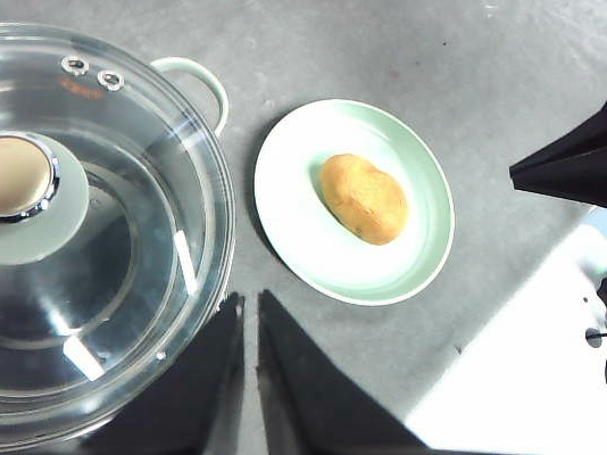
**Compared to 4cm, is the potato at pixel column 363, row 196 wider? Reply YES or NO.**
YES

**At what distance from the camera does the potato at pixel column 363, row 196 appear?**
46.9cm

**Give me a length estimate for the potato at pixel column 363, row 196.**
9.4cm

